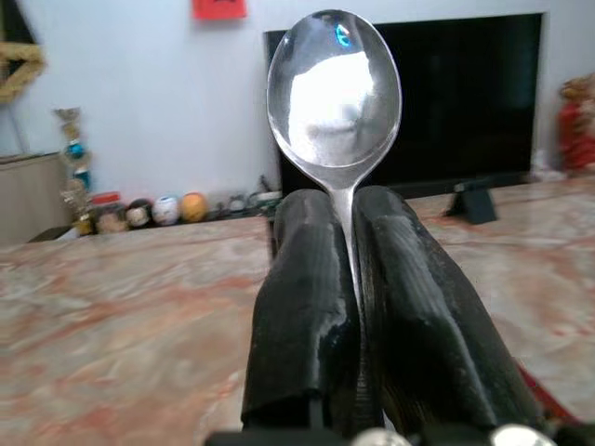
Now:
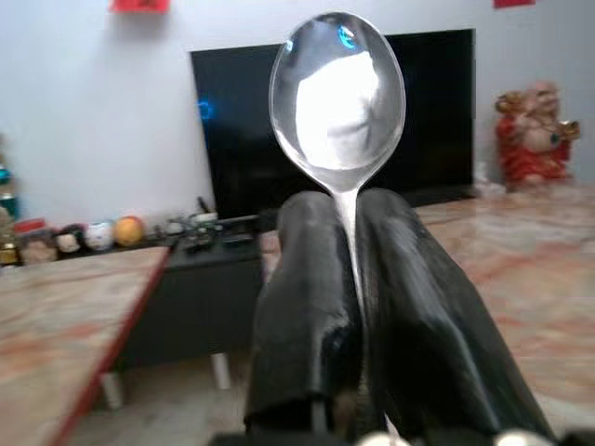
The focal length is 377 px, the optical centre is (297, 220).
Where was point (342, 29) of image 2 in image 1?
moved
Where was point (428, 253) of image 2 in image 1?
on the gripper
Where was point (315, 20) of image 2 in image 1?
moved
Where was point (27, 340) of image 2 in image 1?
[183, 290]
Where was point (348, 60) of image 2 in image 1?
moved
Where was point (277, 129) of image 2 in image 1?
moved
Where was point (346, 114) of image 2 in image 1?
moved
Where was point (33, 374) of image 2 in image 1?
[211, 316]
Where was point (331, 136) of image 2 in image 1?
moved
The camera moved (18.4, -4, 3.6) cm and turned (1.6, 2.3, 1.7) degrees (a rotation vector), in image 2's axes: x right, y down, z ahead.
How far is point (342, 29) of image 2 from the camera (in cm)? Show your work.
Same point in image 1: it moved, so can't triangulate
Estimated depth ≈ 11.2 cm
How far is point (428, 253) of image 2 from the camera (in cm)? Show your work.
Same point in image 1: it moves with the camera, so can't triangulate
Estimated depth ≈ 7.0 cm
